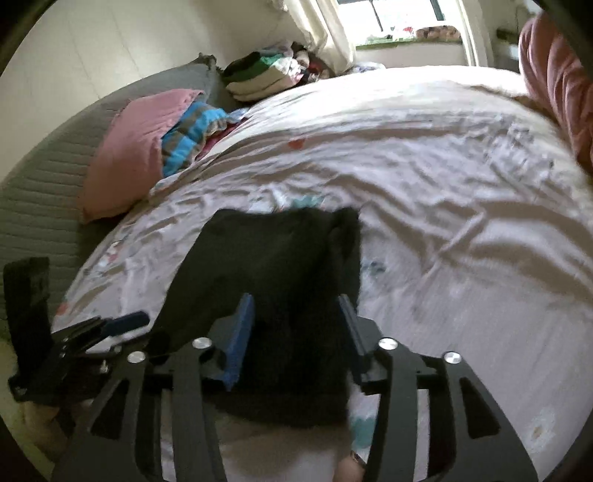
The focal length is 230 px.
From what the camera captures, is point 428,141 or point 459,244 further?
point 428,141

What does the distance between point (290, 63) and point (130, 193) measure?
4.912 feet

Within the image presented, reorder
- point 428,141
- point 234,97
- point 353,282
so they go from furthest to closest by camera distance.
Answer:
point 234,97 → point 428,141 → point 353,282

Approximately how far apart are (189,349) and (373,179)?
0.303 meters

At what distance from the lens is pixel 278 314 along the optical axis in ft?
0.514

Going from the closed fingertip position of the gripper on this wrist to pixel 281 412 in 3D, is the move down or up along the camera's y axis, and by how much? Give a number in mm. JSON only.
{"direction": "down", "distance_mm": 84}

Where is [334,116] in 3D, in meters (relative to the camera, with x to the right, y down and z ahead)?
(0.116, -0.374, 0.588)

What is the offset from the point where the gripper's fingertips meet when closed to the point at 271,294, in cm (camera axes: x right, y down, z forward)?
(-1.8, 0.1, 3.8)

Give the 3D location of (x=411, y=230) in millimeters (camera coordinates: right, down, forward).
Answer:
(126, -14, 223)

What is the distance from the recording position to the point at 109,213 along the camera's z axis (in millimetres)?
649

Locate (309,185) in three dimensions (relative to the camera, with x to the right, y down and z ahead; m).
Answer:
(0.023, -0.094, 0.361)

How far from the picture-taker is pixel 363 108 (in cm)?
56.9

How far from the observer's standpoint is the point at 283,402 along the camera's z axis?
0.129m

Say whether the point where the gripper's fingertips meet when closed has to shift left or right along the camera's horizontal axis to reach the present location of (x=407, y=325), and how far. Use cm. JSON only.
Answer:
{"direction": "right", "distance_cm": 9.4}

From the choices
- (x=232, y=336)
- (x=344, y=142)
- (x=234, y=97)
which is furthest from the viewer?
(x=234, y=97)

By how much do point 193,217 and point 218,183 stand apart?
111 mm

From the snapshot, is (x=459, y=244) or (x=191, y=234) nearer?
(x=459, y=244)

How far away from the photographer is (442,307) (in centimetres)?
16.0

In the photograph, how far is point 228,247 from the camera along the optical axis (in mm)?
241

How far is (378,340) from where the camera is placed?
79 mm

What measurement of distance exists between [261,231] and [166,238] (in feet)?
0.995

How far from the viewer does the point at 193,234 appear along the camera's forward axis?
1.309ft

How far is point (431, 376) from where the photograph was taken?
6.0cm

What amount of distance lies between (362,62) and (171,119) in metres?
2.087

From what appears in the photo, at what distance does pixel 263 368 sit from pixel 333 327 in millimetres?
56

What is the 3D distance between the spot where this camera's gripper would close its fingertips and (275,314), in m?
0.034
